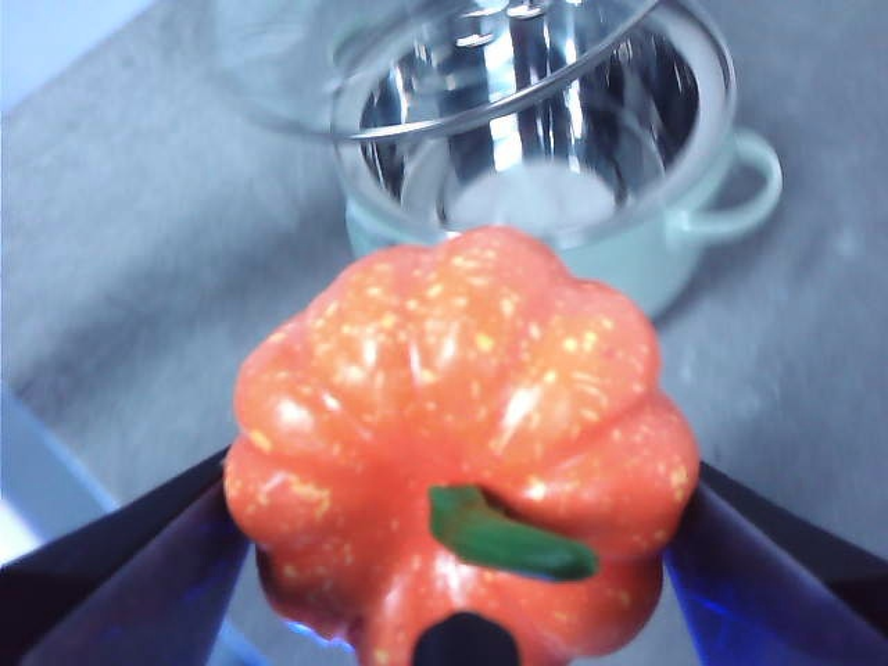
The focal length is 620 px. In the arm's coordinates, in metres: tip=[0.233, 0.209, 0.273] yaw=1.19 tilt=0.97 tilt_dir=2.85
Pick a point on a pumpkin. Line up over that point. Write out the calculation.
Pumpkin: pixel (465, 450)
Spot straight below the gripper: (454, 451)
Gap right in the picture ~ 0.007 m
Gap up in the picture ~ -0.020 m
Picture right, in the arm's axes = (cos(yaw), sin(yaw)) = (cos(1.19), sin(1.19)) = (0.372, 0.928)
Picture up, in the arm's axes = (-sin(yaw), cos(yaw)) = (-0.928, 0.372)
Move = gap right * picture right + gap up * picture up = 0.007 * (0.372, 0.928) + (-0.020) * (-0.928, 0.372) = (0.021, -0.001) m
Target = tip + move = (0.233, 0.209) + (0.021, -0.001) = (0.254, 0.208) m
Distance to move = sqrt(0.021**2 + (-0.001)**2) = 0.021 m
Lined up before moving (within 0.02 m)? 0.021 >= 0.02, so no
